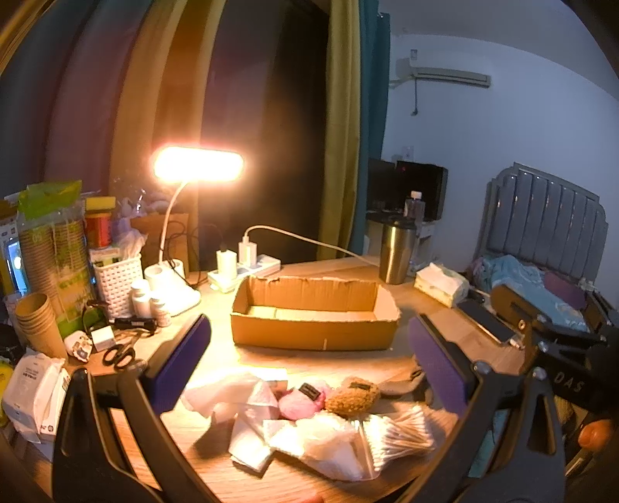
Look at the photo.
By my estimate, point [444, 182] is 6 ft from the camera.
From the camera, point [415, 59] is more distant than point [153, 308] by 4 ft.
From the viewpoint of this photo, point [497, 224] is 5 ft away.
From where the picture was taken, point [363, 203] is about 4 ft away.
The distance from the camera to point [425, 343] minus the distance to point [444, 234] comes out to -6 ft.
